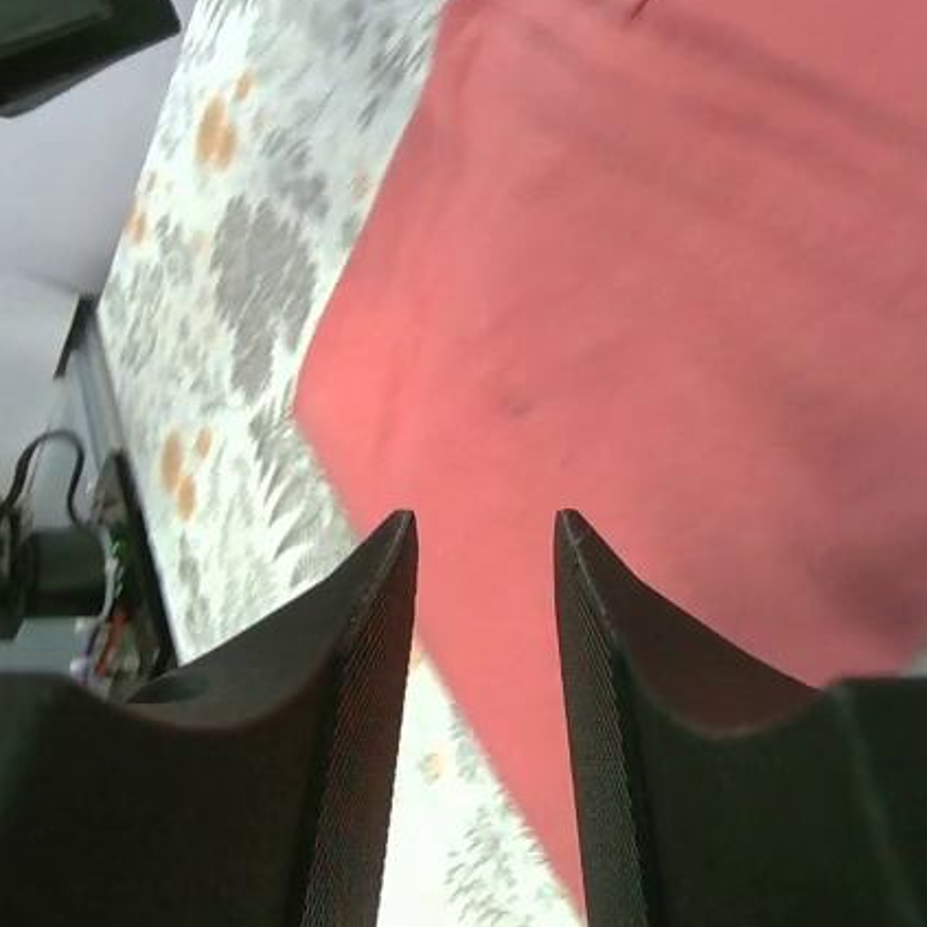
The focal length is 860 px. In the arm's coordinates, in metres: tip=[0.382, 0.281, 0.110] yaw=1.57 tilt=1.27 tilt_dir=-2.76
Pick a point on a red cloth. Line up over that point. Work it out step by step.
Red cloth: at (669, 290)
Where the gripper would land: (766, 546)
Gap right in the image ~ -0.025 m
Gap up in the image ~ 0.071 m
Image right, in the arm's axes = (cos(yaw), sin(yaw)) = (cos(1.57), sin(1.57)) = (0.001, 1.000)
Image up, in the arm's axes = (-sin(yaw), cos(yaw)) = (-1.000, 0.001)
Move = gap right * image right + gap up * image up = -0.025 * (0.001, 1.000) + 0.071 * (-1.000, 0.001) = (-0.071, -0.025) m
Target = tip + move = (0.382, 0.281) + (-0.071, -0.025) = (0.311, 0.256) m
Distance to move = sqrt((-0.071)**2 + (-0.025)**2) = 0.075 m
Lined up before moving (within 0.02 m)? 0.075 >= 0.02, so no
